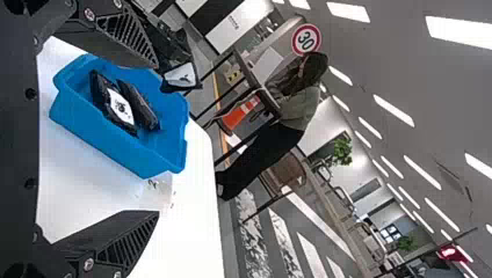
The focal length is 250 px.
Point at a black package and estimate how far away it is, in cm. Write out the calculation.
Position in the image: (145, 117)
Edges: (127, 84), (152, 129)
Size in the image = sqrt((152 - 127)^2 + (129 - 84)^2) = 51 px
True size ≈ 11.3 cm
Depth = focal length * true size / size in the image = 250 * 11.3 / 51 = 55.4 cm
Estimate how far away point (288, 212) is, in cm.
373.3
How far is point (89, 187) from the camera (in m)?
0.359
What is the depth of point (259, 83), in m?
1.734
